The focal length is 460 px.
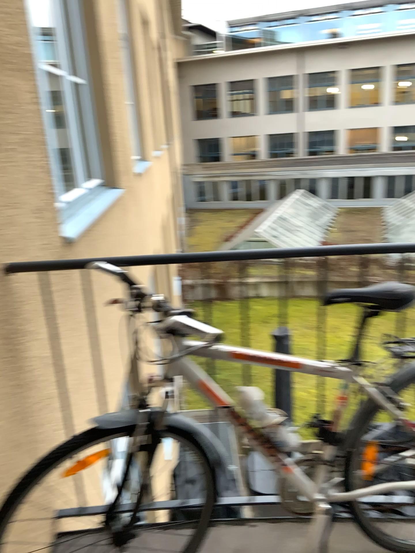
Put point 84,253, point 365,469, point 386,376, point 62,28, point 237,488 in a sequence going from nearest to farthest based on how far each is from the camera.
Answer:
point 386,376 < point 365,469 < point 237,488 < point 84,253 < point 62,28

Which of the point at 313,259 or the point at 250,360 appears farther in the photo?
the point at 313,259

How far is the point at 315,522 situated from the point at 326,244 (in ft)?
3.48

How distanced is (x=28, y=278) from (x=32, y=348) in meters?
0.25

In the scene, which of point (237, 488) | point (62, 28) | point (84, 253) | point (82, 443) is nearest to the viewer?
point (82, 443)

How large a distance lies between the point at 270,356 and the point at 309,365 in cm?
15

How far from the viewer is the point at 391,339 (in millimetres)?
1380

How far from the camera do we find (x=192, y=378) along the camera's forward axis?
1.29 m

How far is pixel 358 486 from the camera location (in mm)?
1465

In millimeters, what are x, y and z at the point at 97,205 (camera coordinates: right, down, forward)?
(-724, -432, 3053)

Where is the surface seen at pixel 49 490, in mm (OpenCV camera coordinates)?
(-596, 837, 1751)

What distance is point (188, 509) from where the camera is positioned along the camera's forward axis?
1658 mm

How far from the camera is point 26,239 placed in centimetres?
173

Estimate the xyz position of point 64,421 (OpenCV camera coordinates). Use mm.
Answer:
(-567, 604, 1843)

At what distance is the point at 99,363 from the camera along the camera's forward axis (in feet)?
9.15

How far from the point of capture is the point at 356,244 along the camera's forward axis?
59.0 inches

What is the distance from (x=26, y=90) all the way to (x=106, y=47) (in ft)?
6.74

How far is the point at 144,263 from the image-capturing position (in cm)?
143

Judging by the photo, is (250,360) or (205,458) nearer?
(250,360)

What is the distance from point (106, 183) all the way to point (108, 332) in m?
1.37

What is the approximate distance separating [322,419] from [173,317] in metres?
0.65

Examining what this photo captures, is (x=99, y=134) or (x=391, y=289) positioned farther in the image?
(x=99, y=134)

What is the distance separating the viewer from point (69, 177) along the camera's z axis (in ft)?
12.6
